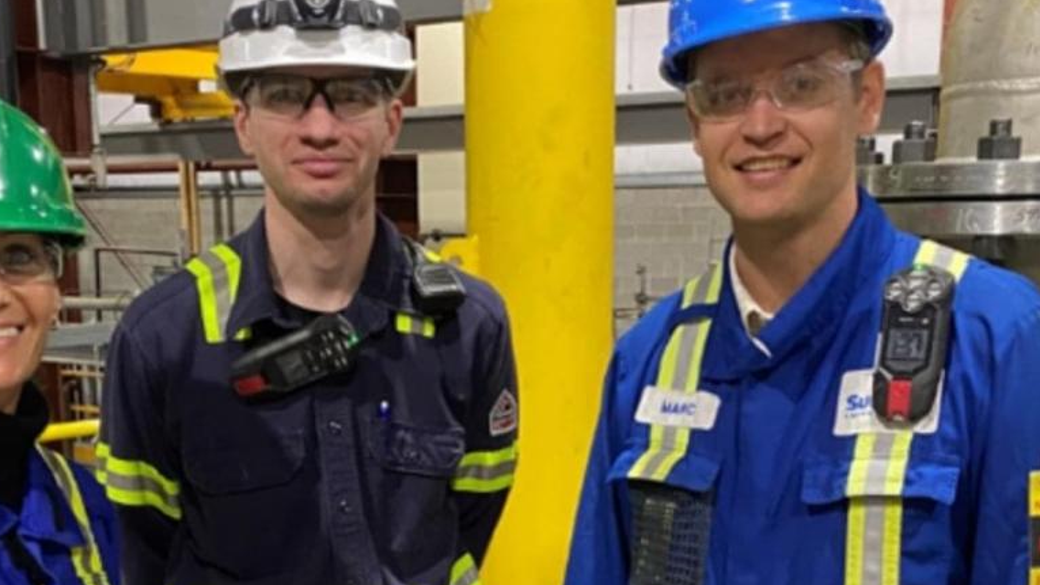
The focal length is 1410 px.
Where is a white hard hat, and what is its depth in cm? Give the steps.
Position in the image: (312, 16)
Opposite edges: (227, 15), (399, 16)
Apparent size = sqrt((399 - 227)^2 + (16 - 15)^2) = 172 px
Actual size: about 20.5 cm
Depth = focal length * actual size / apparent size = 1410 * 20.5 / 172 = 168.1 cm
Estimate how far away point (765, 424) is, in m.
1.316
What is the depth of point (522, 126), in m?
2.200
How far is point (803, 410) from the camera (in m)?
1.303
